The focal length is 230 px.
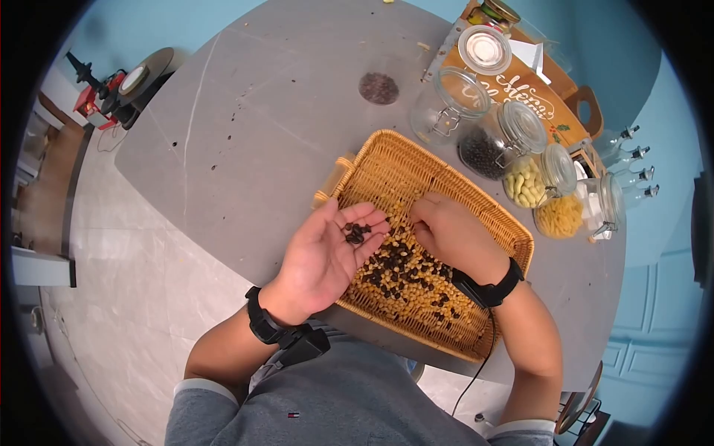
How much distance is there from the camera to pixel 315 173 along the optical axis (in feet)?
1.113

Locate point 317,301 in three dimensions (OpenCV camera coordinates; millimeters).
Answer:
(-46, 75, 229)

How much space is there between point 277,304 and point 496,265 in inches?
9.81

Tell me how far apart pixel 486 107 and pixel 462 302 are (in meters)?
0.314

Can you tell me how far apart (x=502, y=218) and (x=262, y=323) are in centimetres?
39.8

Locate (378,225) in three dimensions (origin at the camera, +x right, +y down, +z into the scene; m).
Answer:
(0.022, -0.005, 0.285)

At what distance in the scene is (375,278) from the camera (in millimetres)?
317

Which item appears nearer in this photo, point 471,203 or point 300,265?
point 300,265

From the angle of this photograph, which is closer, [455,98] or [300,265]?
[300,265]

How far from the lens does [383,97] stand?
0.361m

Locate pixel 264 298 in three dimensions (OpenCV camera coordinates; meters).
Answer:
(-0.104, 0.073, 0.219)

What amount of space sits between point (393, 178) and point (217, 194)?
11.15 inches

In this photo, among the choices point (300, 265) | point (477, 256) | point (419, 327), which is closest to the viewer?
point (300, 265)

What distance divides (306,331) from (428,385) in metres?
1.218

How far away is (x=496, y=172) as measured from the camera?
1.199ft

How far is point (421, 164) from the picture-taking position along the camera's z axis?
0.349 meters

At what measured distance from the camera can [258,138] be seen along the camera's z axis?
1.085 ft

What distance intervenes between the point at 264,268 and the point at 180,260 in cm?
113.8

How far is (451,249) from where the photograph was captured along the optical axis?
0.254 metres

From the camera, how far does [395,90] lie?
368mm

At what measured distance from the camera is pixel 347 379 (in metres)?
0.254

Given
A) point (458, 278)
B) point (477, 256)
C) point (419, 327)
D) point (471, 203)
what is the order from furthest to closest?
point (471, 203) > point (419, 327) > point (458, 278) > point (477, 256)

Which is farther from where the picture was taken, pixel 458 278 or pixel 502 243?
pixel 502 243
